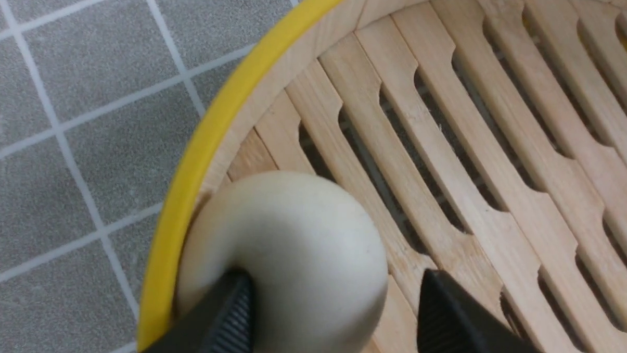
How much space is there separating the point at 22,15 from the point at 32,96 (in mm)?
30

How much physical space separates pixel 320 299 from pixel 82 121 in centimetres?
11.0

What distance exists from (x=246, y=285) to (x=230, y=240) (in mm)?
12

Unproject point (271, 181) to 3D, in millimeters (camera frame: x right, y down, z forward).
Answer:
(-10, 1, 113)

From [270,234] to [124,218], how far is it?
7.6 centimetres

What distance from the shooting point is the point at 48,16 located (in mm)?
166

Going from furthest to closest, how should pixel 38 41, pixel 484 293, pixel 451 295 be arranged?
pixel 38 41
pixel 484 293
pixel 451 295

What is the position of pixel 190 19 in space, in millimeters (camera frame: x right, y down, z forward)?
(-44, -56, 169)

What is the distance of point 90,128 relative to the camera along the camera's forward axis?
162 millimetres

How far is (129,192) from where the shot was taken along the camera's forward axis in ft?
0.528

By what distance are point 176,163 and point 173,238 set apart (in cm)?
6.3

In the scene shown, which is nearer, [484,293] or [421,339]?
[421,339]

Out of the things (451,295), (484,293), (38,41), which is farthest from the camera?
(38,41)

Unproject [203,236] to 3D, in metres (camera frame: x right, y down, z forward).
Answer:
(-0.025, 0.014, 0.106)

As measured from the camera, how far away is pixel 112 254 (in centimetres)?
15.8

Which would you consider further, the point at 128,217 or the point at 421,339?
the point at 128,217

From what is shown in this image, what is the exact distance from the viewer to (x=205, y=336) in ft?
0.274

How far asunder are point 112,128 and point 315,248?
0.096 m

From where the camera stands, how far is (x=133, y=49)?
6.56 inches

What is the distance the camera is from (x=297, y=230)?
0.351 feet

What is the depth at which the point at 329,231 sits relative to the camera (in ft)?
0.355

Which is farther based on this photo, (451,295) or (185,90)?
(185,90)

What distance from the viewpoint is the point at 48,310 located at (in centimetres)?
15.5
